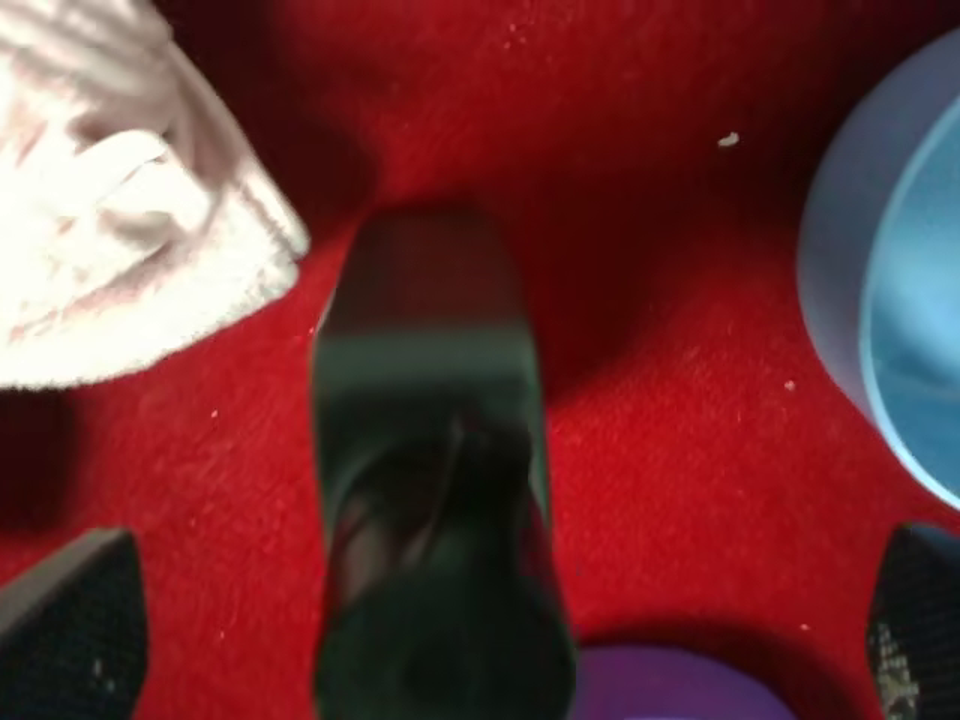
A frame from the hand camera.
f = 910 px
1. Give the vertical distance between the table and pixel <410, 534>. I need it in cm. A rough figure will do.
13 cm.
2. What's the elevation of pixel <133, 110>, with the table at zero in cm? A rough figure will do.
5 cm.
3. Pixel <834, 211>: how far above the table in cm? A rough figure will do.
4 cm.
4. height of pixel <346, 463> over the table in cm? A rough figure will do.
10 cm.
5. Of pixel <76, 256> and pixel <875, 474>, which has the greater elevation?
Pixel <76, 256>.
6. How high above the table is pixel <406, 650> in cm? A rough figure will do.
14 cm.
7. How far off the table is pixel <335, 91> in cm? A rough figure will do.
0 cm.
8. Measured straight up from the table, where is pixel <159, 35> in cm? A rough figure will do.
4 cm.
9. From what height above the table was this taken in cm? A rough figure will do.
23 cm.
